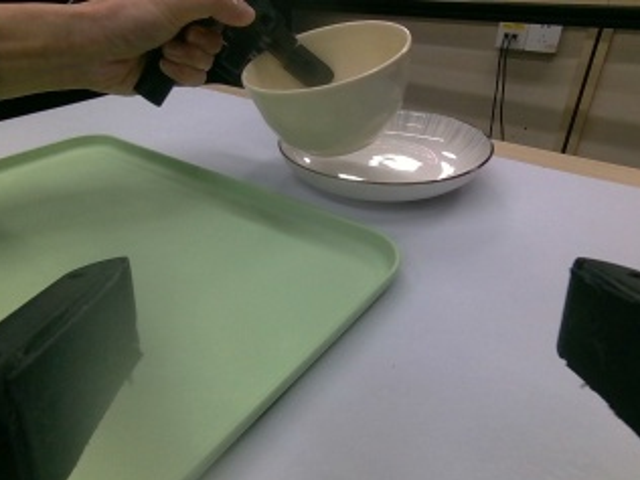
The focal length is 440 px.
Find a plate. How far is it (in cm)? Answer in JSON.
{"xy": [428, 154], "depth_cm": 40.6}
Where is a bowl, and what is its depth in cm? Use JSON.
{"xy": [331, 116], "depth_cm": 28.9}
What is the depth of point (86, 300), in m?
0.070
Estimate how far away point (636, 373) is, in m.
0.073
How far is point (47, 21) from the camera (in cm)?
28.2
